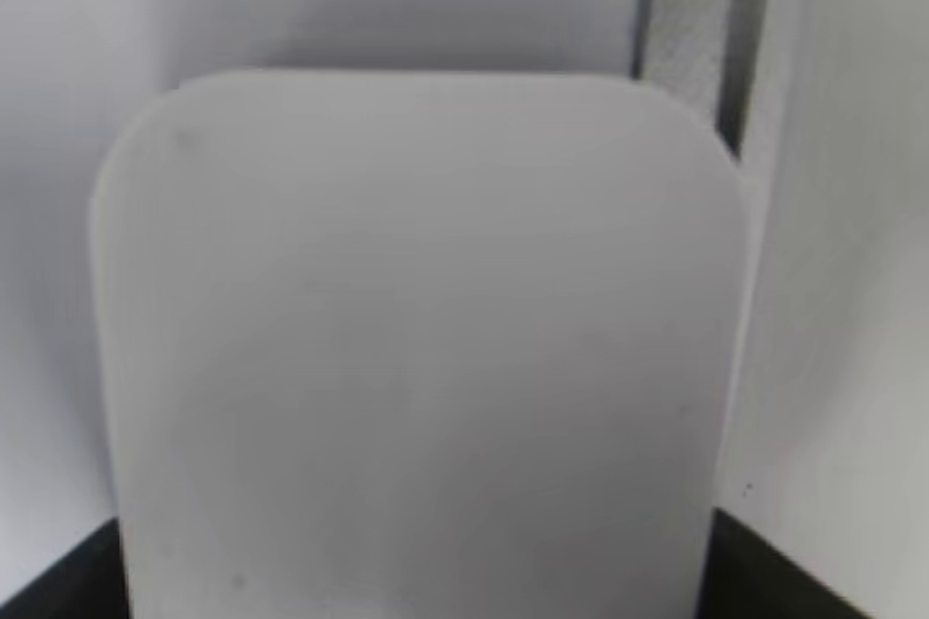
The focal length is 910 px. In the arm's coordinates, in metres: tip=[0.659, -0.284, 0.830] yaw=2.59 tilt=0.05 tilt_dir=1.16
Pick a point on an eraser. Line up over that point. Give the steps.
Eraser: pixel (418, 455)
Going straight down, the gripper lands at: (413, 575)
Offset right in the image ≈ 0.000 m
Offset up in the image ≈ 0.028 m
Image right, in the arm's axes = (cos(yaw), sin(yaw)) = (cos(2.59), sin(2.59)) = (-0.852, 0.524)
Image up, in the arm's axes = (-sin(yaw), cos(yaw)) = (-0.524, -0.852)
Move = offset right × image right + offset up × image up = 0.000 × (-0.852, 0.524) + 0.028 × (-0.524, -0.852) = (-0.015, -0.024) m
Goal = tip + move = (0.659, -0.284) + (-0.015, -0.024) = (0.644, -0.308) m
Distance to move = √((-0.015)² + (-0.024)²) = 0.028 m
Lined up before moving (within 0.02 m)? 0.028 ≥ 0.02, so no
